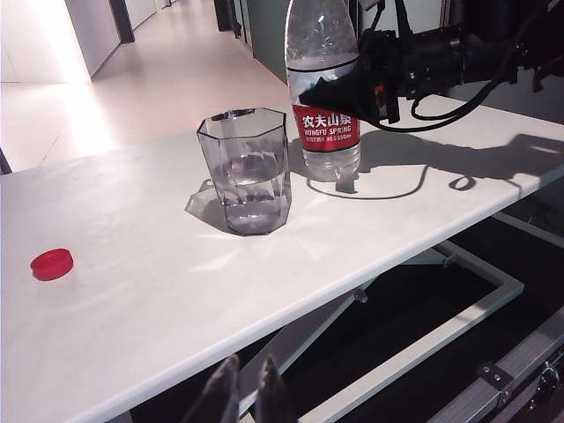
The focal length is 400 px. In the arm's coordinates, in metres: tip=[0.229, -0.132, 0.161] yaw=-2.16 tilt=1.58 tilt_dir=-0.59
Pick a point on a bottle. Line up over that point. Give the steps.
Bottle: pixel (322, 50)
Where the gripper would land: below the picture
Error right in the picture ≈ 0.040 m
Error up in the picture ≈ 0.348 m
Picture right, in the arm's axes = (cos(yaw), sin(yaw)) = (cos(-2.16), sin(-2.16)) = (-0.556, -0.831)
Picture up, in the arm's axes = (-sin(yaw), cos(yaw)) = (0.831, -0.556)
Move = error right × picture right + error up × picture up = 0.040 × (-0.556, -0.831) + 0.348 × (0.831, -0.556) = (0.267, -0.227) m
Goal = tip + move = (0.229, -0.132) + (0.267, -0.227) = (0.496, -0.359) m
Length of the move = √(0.267² + (-0.227)²) = 0.350 m
Lined up before the move (within 0.02 m)? 0.350 ≥ 0.02, so no
